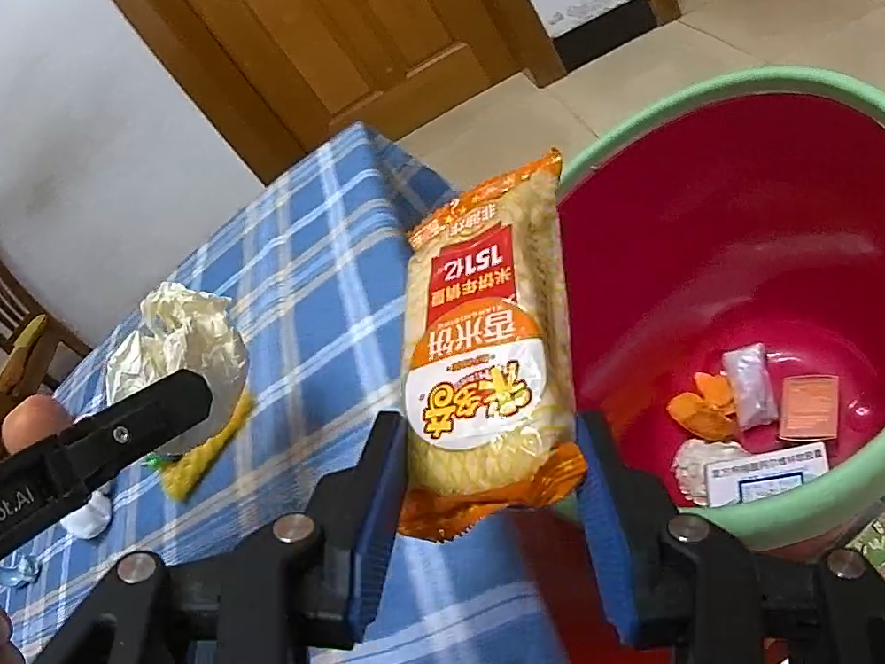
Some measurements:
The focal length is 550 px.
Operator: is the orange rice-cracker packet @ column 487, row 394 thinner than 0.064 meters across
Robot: yes
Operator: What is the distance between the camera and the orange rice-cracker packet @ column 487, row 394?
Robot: 0.114 meters, roughly.
